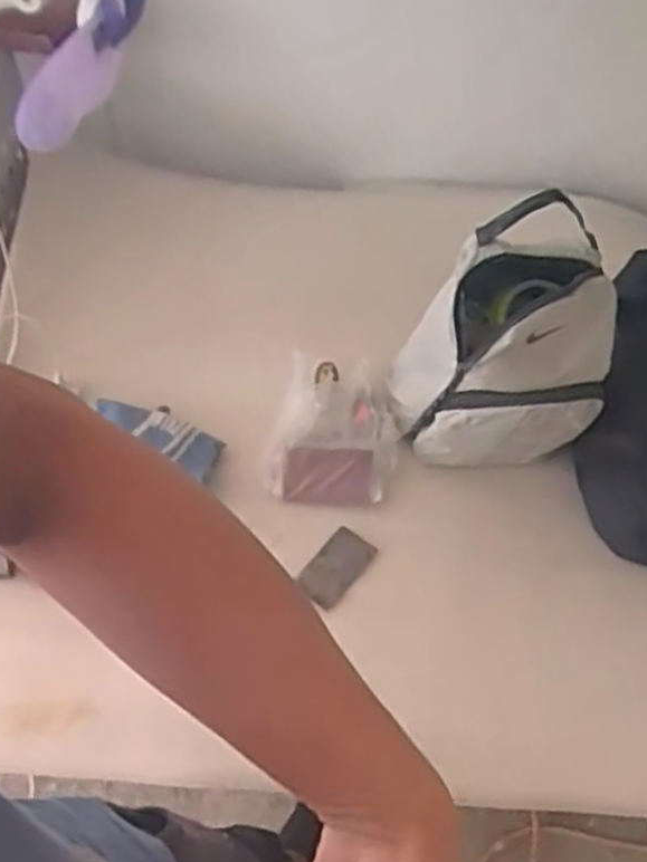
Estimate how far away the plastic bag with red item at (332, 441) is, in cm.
118.6
